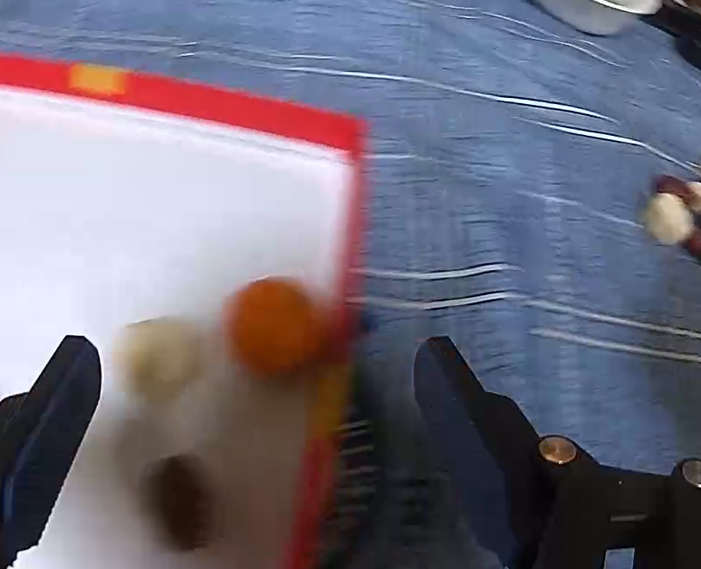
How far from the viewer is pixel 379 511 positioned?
0.160m

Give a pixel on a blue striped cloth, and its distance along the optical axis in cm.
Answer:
(479, 104), 29.0 cm

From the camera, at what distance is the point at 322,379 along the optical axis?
172 mm

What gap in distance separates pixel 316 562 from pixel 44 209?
0.555 ft

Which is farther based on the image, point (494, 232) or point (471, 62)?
point (471, 62)

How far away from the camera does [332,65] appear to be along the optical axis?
11.37 inches

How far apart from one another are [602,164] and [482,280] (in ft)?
0.441

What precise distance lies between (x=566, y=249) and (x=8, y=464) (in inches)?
9.41

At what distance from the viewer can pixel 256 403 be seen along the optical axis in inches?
6.64

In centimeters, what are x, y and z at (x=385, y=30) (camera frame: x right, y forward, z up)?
(2.6, 30.6, 15.7)

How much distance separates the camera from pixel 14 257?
17.4 cm

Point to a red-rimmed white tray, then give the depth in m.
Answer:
[126, 95], 0.221 m

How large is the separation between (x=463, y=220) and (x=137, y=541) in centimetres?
18.3

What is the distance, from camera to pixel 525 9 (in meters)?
0.398

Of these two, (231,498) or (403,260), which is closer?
(231,498)

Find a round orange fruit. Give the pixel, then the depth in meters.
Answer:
(274,325), 0.157 meters

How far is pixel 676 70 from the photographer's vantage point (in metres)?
0.381

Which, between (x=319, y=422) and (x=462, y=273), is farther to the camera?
(x=462, y=273)

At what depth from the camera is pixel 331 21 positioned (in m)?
0.305

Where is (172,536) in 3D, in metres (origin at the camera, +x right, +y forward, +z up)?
(-0.046, 0.130, -0.072)
